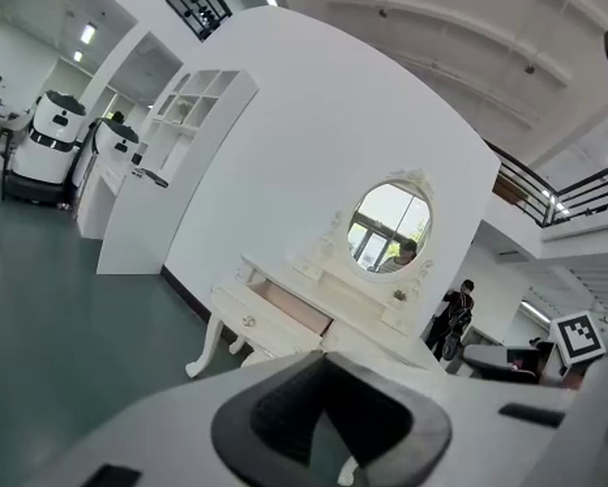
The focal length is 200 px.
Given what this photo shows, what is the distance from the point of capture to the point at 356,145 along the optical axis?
46.65 inches

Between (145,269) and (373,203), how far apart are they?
6.131ft

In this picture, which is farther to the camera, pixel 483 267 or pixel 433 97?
pixel 483 267

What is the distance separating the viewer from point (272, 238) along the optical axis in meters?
1.287

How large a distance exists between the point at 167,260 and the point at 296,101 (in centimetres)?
172.4

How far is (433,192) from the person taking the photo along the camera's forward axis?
99.5 cm

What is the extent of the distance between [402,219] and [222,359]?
4.741ft

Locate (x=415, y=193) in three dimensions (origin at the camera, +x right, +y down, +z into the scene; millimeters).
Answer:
(656, -306, 1049)

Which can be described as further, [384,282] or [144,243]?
[144,243]

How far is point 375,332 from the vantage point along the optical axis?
675 millimetres

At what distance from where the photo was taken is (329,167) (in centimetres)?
122.5

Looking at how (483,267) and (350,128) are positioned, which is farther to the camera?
(483,267)

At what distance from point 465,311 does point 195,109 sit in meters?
4.245

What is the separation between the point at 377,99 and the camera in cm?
118.8

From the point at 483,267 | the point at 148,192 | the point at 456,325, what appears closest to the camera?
the point at 148,192

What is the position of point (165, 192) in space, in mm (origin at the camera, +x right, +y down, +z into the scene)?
(-1072, -400, 1362)

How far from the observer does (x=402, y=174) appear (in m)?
1.053

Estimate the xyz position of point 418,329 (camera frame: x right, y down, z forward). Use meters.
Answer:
(0.645, 0.489, 0.944)

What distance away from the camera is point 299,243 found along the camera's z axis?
121.7cm

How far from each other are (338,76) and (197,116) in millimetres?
1182

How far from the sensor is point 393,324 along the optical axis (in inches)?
34.01

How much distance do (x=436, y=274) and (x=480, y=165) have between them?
0.787m

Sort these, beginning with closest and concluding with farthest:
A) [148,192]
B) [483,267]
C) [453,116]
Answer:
[453,116], [148,192], [483,267]
